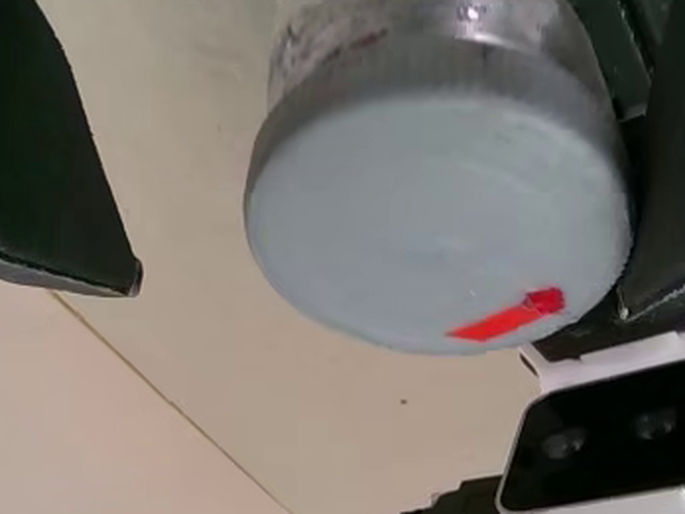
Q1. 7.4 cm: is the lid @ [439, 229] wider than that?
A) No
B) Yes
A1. A) No

